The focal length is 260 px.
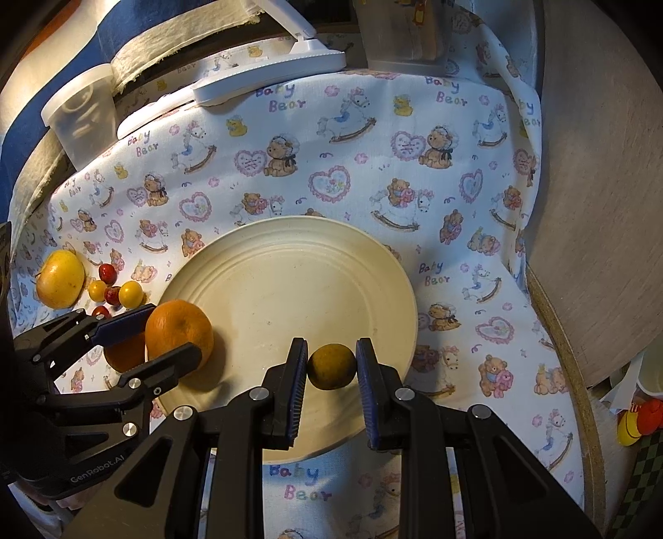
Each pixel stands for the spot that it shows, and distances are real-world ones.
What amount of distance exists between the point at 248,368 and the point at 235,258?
0.346 feet

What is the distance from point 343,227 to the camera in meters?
0.204

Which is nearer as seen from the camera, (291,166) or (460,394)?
(460,394)

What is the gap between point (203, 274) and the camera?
8.09 inches

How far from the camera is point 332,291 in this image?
7.38 inches

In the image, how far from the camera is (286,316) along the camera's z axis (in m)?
0.179

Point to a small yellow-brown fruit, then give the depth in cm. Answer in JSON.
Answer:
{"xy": [332, 367], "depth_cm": 10.9}

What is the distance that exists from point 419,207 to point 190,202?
20.8cm

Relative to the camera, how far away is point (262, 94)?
5.75 inches

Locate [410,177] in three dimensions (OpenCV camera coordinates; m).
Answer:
(0.064, -0.083, 0.188)

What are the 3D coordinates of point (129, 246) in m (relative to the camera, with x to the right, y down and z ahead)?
(-0.244, -0.040, 0.233)

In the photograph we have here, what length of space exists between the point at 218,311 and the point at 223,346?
33mm

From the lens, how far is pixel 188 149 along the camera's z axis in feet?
0.551

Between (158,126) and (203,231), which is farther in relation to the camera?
(203,231)

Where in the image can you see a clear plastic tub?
[79,112]

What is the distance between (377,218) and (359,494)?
0.670 ft

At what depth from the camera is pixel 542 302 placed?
0.597ft

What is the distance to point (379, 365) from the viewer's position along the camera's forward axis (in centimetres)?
9.8

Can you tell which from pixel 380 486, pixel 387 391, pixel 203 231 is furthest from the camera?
pixel 203 231
